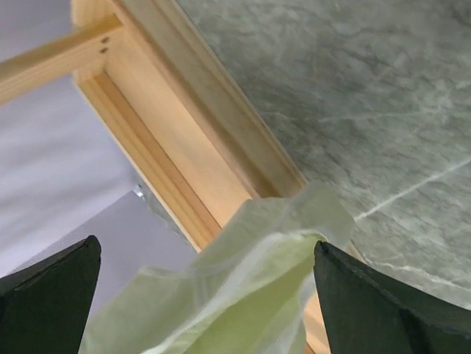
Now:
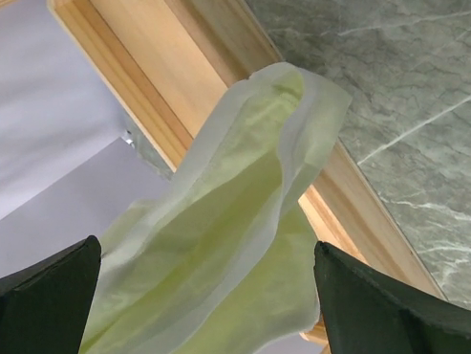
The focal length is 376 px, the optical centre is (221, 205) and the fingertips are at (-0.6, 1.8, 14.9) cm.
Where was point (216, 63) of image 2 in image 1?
[215, 141]
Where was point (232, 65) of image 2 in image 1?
[229, 143]
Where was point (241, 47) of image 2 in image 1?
[237, 127]
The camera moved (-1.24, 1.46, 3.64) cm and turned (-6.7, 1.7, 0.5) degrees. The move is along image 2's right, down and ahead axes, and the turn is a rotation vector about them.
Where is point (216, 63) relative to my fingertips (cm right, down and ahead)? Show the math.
Same point in image 1: (215, 141)
Lens distortion: small
Corrected for the turn = (215, 141) rotated by (6.7, -1.7, -0.5) degrees = (203, 95)
Shift in y = 95 - 63 = 32 px
Pixels from centre = 95 - 205 = -110 px
Depth = (focal length * move down - pixels from centre * move ahead) / shift = (376 * 1.46 - (-110) * 3.64) / 32 = (548.96 - (-400.4)) / 32 = 949.36 / 32 = 29.7 cm
Right of the camera = (x - centre x) * depth / focal length = (216 - 221) * 29.7 / 376 = -0.4 cm
Down from the camera = (y - centre y) * depth / focal length = (63 - 205) * 29.7 / 376 = -11.2 cm
From the fingertips = (right, down, depth) - fingertips = (-0.4, -11.2, 29.7) - (-0.6, 1.8, 14.9) = (0.2, -13.0, 14.8) cm
Is that point where the fingertips would close? no
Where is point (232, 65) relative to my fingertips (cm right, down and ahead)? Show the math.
Same point in image 1: (229, 143)
Lens distortion: small
Corrected for the turn = (229, 143) rotated by (6.7, -1.7, -0.5) degrees = (217, 97)
Shift in y = 97 - 65 = 32 px
Pixels from centre = 97 - 205 = -108 px
Depth = (focal length * move down - pixels from centre * move ahead) / shift = (376 * 1.46 - (-108) * 3.64) / 32 = (548.96 - (-393.12)) / 32 = 942.08 / 32 = 29.4 cm
Right of the camera = (x - centre x) * depth / focal length = (232 - 221) * 29.4 / 376 = 0.9 cm
Down from the camera = (y - centre y) * depth / focal length = (65 - 205) * 29.4 / 376 = -10.9 cm
From the fingertips = (right, down, depth) - fingertips = (0.9, -10.9, 29.4) - (-0.6, 1.8, 14.9) = (1.5, -12.7, 14.5) cm
Is that point where the fingertips would close? no
